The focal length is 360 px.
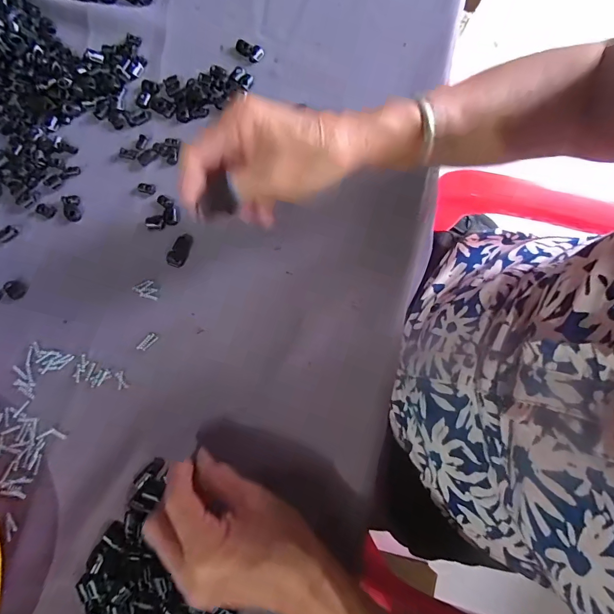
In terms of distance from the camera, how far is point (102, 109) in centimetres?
34.2

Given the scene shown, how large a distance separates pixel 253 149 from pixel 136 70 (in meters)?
0.22

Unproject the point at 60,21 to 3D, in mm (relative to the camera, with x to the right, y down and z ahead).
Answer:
(-248, -286, 356)

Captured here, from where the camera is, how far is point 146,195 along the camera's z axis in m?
0.33

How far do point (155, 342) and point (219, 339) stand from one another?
5.5 cm

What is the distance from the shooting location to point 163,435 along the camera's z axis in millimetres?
297

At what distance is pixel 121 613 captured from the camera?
26.1cm

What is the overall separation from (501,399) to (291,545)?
0.17 m

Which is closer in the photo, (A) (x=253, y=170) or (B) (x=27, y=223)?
(A) (x=253, y=170)

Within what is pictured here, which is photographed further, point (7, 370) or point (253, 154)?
point (7, 370)

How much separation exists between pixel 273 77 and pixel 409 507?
469mm

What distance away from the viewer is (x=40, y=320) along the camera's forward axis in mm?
308

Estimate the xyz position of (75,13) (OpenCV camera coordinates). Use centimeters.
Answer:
(-23.4, -29.5, 35.7)

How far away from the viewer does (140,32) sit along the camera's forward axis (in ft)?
1.18

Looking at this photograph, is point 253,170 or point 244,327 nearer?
point 253,170

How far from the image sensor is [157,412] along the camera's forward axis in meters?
0.30

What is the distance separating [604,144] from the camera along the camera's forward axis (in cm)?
29.3

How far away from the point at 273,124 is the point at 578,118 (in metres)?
0.25

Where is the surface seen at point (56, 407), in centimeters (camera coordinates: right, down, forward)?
(-20.6, 8.2, 29.5)

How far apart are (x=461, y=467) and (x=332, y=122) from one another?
0.958 feet

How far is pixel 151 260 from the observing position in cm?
31.8

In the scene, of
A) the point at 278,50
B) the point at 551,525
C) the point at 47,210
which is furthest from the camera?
the point at 278,50

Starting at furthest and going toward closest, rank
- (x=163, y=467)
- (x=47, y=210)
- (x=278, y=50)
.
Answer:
(x=278, y=50), (x=47, y=210), (x=163, y=467)
